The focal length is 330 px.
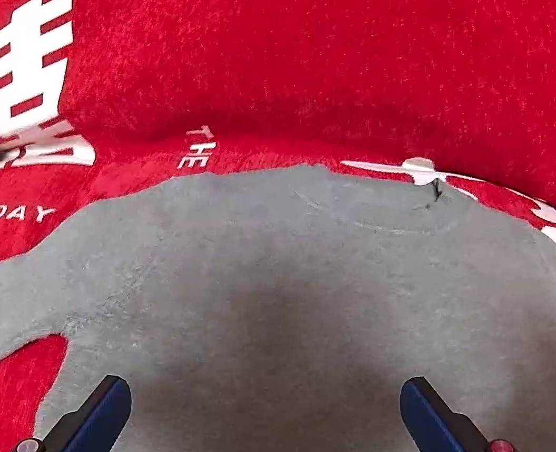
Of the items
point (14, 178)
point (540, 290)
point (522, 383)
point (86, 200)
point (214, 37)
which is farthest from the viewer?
point (14, 178)

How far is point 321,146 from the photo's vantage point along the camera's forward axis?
35.6 centimetres

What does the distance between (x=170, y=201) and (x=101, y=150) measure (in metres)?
0.233

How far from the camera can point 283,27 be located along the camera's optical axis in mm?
267

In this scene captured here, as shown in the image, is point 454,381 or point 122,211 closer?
point 454,381

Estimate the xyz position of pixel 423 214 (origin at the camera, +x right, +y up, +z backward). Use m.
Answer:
(0.130, 0.014, -0.271)

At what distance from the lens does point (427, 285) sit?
211mm

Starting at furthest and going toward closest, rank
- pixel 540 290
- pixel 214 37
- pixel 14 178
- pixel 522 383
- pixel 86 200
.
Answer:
1. pixel 14 178
2. pixel 86 200
3. pixel 214 37
4. pixel 540 290
5. pixel 522 383

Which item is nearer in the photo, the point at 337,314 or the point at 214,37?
the point at 337,314

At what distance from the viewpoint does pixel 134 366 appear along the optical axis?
0.536 ft

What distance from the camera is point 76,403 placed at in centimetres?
14.1

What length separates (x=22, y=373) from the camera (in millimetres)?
163

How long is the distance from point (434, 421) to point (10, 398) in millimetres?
256

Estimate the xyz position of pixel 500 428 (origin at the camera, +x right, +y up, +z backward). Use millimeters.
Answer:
(135, -110, -131)

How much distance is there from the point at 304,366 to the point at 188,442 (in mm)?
76

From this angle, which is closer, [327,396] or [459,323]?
[327,396]

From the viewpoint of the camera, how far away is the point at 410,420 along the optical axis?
0.091 meters

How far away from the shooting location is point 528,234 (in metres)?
0.257

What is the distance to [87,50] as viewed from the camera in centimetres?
31.9

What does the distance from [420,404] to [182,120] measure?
354 mm

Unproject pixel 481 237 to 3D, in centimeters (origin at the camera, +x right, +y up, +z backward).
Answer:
(18.1, -0.2, -25.2)

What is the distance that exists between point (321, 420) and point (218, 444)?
0.180 ft

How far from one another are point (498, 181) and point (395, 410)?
0.318 m
